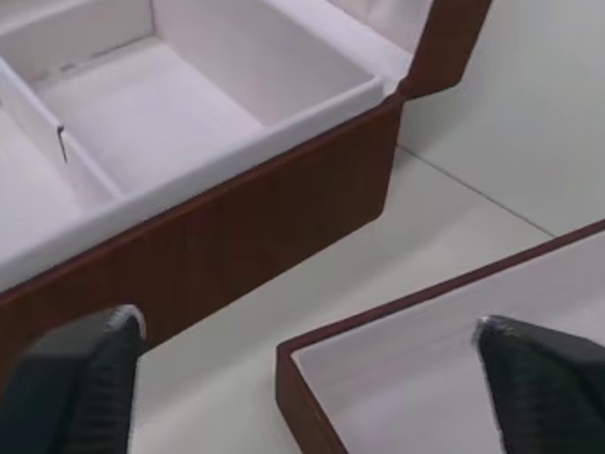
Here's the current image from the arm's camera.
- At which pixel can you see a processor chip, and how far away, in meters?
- I can't spot any processor chip.
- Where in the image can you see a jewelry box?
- [47, 193]
